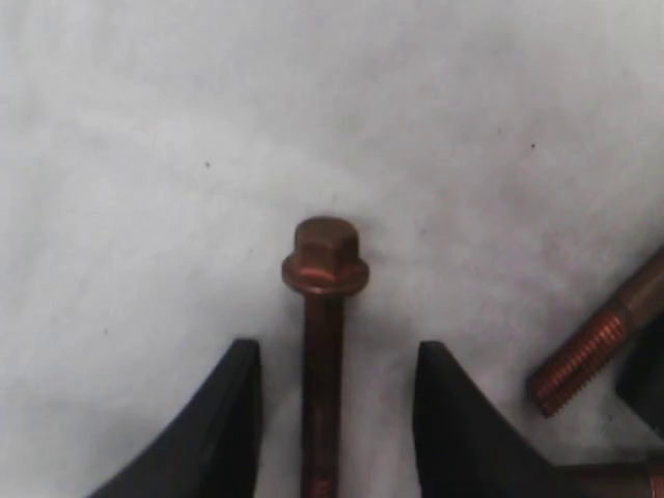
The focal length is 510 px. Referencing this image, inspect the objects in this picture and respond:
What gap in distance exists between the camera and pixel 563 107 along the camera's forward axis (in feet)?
0.360

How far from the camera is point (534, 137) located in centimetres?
11.2

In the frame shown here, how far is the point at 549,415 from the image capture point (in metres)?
0.114

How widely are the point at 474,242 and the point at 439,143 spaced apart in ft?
0.077

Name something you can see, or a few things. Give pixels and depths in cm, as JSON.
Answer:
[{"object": "coppery hex-head bolt", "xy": [327, 272], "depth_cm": 10.2}, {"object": "matte white tabletop", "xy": [157, 125], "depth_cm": 10.8}]

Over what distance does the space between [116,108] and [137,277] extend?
0.037m

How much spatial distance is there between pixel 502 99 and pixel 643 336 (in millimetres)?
60

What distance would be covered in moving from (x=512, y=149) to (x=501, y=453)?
0.063 m

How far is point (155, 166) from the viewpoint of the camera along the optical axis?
11.0 cm

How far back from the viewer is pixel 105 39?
10.4 cm

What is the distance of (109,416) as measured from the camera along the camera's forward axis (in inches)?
4.78

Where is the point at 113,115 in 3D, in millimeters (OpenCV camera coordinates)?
(-45, -23, 107)

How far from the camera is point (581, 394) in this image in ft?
0.388

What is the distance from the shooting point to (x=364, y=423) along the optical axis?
0.124m

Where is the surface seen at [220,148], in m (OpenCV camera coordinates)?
(-0.024, -0.017, 0.110)
